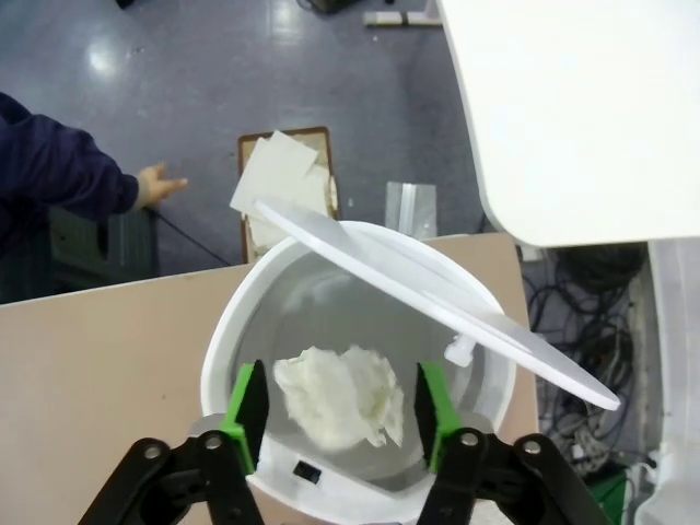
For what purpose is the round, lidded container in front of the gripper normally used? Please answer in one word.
Disposal
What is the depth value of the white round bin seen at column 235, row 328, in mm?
169 mm
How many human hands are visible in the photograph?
One human hand is visible.
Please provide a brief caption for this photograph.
Robot gripper above crumpled white material
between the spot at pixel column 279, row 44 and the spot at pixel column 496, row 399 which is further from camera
the spot at pixel column 279, row 44
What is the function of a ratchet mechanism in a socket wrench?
It allows the handle to turn the fastener in one direction while swinging back freely in the other.
